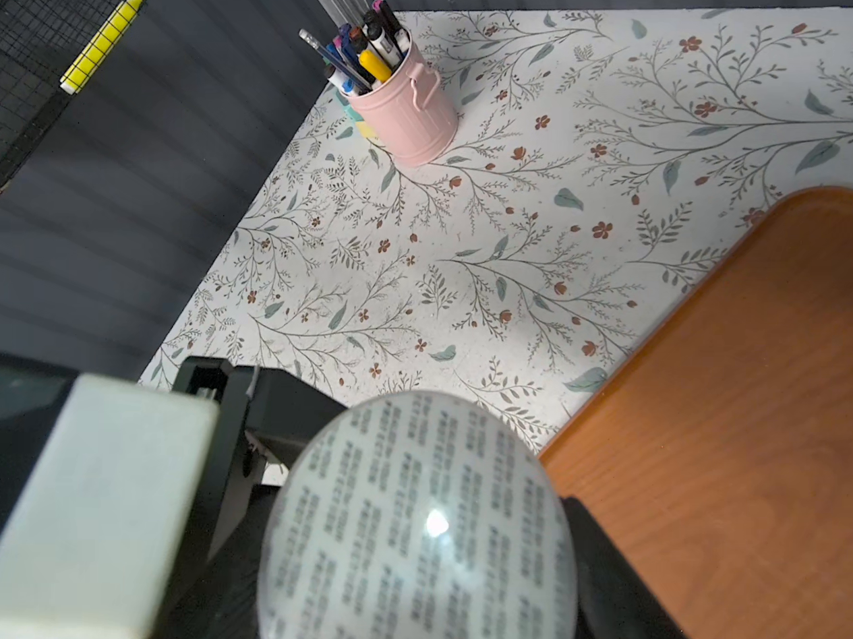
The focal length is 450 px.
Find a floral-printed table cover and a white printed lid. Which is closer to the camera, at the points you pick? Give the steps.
Floral-printed table cover: pixel (481, 274), depth: about 44.2 cm
White printed lid: pixel (419, 560), depth: about 6.5 cm
Depths: 6.5 < 44.2
Answer: white printed lid
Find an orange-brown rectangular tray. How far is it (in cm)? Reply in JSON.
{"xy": [828, 462], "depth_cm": 26.4}
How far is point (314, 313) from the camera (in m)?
0.536
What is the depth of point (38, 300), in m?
0.588
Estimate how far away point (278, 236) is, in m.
0.631
